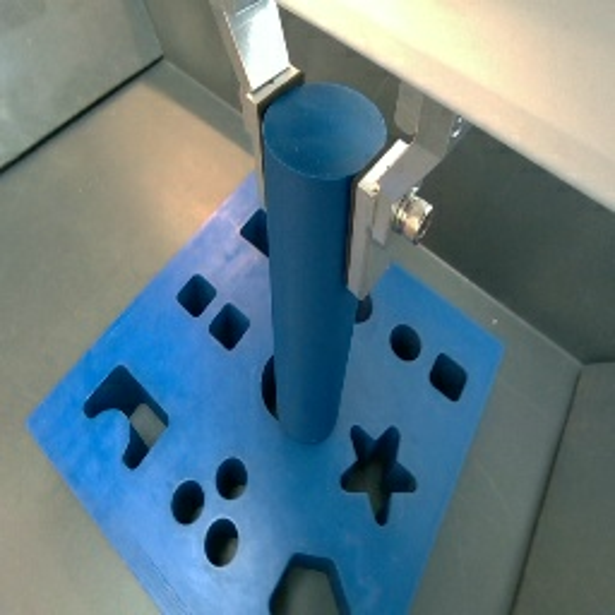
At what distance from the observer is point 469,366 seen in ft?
0.847

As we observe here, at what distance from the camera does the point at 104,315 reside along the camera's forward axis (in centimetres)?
32.2

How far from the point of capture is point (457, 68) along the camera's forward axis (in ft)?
0.239

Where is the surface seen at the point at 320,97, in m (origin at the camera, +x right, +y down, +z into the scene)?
(0.007, -0.052, 0.124)

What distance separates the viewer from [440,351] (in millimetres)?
262

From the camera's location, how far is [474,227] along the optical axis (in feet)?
1.082

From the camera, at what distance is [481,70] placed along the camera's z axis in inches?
2.79

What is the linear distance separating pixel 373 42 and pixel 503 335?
0.992 feet

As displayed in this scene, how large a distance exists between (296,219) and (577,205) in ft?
0.851

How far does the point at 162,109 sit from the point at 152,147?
0.052 metres

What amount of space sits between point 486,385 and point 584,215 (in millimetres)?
124

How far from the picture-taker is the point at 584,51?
0.208 ft

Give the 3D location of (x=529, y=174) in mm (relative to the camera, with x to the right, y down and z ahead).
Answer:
(175, -76, 283)

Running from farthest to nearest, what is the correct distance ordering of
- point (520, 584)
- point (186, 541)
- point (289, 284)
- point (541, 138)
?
point (520, 584) > point (186, 541) > point (289, 284) > point (541, 138)

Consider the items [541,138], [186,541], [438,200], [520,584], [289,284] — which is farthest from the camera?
[438,200]

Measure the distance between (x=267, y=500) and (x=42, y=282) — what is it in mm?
263

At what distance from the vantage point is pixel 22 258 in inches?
13.52

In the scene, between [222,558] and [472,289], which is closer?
[222,558]

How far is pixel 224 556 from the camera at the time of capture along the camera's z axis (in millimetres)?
240

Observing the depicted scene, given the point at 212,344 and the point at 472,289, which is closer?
the point at 212,344

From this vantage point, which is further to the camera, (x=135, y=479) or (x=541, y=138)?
(x=135, y=479)

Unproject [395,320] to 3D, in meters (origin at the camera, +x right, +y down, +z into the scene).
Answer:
(0.069, 0.007, 0.272)

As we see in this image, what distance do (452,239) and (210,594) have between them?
0.955 feet
